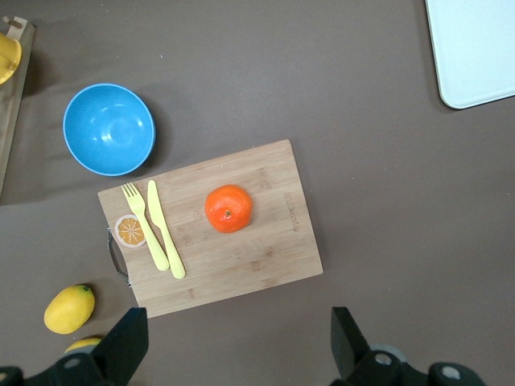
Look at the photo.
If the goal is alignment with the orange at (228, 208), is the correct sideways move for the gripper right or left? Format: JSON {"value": "left"}
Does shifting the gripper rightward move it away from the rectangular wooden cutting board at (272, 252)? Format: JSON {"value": false}
